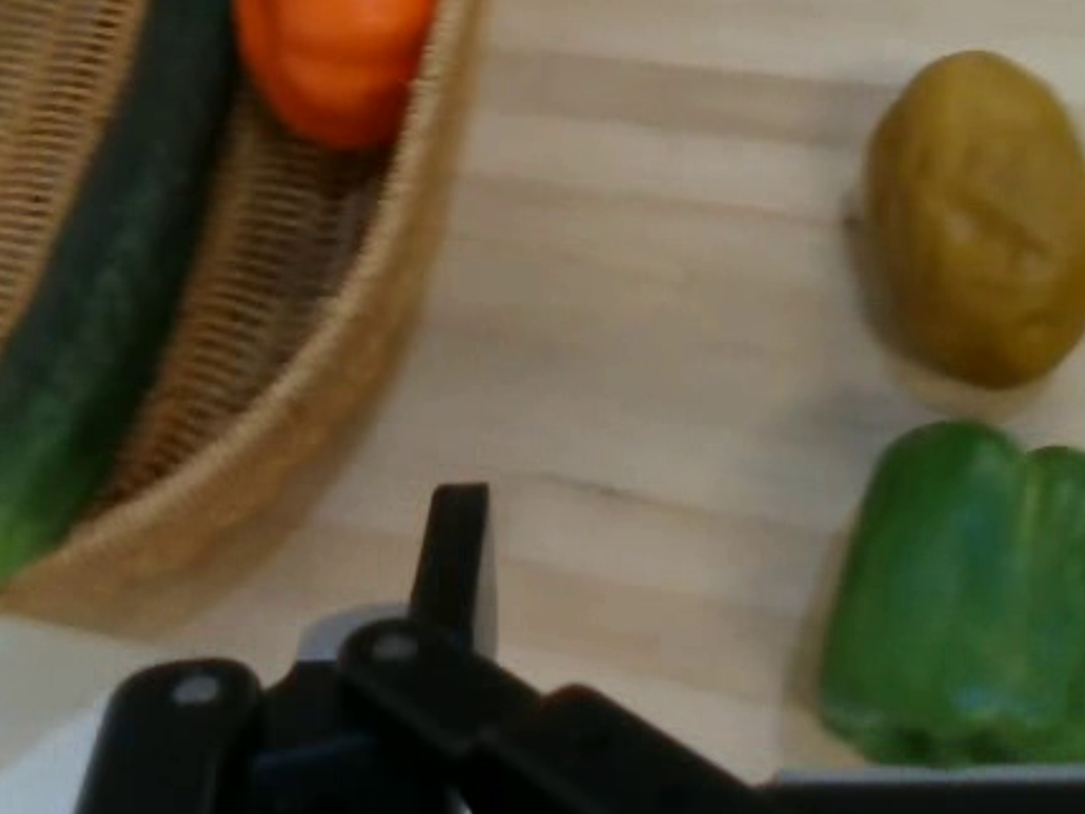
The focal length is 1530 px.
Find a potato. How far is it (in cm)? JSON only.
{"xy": [984, 219], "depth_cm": 39.0}
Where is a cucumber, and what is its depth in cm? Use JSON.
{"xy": [112, 264], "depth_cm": 40.9}
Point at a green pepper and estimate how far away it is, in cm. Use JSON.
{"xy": [984, 599], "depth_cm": 34.8}
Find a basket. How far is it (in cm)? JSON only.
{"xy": [417, 237], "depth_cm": 42.7}
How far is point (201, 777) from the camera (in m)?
0.110
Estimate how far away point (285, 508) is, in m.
0.455
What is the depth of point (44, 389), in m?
0.377
